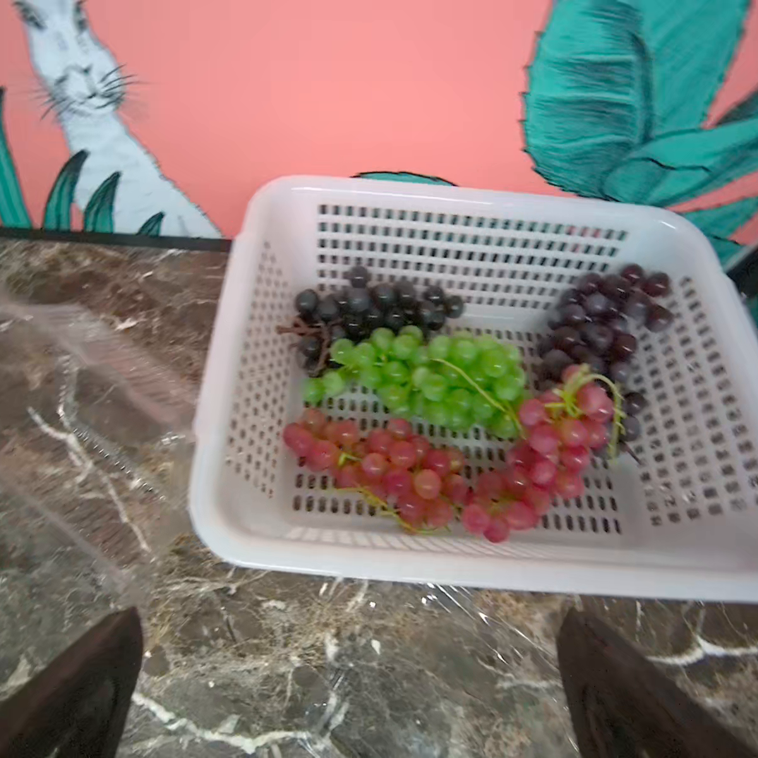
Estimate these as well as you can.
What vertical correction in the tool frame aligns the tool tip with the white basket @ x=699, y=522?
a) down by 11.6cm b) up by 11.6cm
a)

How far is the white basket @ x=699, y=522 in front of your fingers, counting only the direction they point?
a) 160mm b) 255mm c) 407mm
a)

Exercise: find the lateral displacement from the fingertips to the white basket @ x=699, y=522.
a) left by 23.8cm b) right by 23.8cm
b)

